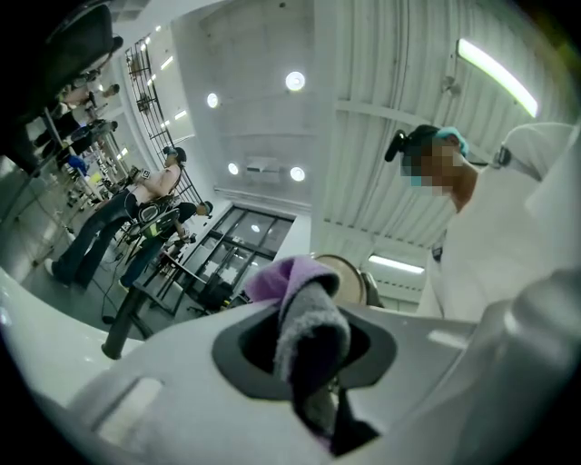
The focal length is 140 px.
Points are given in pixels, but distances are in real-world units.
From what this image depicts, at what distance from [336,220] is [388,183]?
118.6 cm

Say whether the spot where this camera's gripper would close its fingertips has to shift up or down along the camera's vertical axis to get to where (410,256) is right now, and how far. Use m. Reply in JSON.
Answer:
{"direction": "down", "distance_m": 0.472}

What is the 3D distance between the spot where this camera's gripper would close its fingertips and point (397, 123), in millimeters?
2000

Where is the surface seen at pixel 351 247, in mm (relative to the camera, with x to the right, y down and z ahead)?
(1245, 400, 3091)

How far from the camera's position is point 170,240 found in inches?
171.71

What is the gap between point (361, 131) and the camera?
4.543 feet

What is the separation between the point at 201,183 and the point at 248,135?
3.279 meters

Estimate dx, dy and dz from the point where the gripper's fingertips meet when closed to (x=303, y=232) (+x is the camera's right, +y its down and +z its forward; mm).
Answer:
(185, 7, 5111)

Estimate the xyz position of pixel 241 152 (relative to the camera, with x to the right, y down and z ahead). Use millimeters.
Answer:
(-2518, -3485, 5363)

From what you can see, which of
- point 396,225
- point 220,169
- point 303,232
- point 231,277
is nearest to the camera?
point 396,225

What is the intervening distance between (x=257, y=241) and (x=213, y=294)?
2687 millimetres

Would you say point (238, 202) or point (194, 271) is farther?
point (238, 202)

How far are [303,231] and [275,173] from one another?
271.2 cm

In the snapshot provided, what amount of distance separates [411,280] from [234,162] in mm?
8289

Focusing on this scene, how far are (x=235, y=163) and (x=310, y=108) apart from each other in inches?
164.46

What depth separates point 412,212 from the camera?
1.852m

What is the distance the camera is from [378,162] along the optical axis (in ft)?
5.206

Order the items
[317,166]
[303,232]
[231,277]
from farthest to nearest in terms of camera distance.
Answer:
1. [303,232]
2. [231,277]
3. [317,166]

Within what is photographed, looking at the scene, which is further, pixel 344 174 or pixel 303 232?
pixel 303 232

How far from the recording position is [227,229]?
227.01 inches

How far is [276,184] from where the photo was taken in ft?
19.496

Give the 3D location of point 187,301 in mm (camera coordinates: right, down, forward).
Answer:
(-3099, 1973, 2964)

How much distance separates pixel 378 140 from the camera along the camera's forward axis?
4.555 ft

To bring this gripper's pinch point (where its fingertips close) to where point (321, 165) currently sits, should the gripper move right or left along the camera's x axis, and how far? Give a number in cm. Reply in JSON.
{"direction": "right", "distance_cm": 29.2}

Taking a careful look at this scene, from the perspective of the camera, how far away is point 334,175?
1.987 meters

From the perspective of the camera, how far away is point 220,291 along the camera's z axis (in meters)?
3.214

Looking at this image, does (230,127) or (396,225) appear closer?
(396,225)
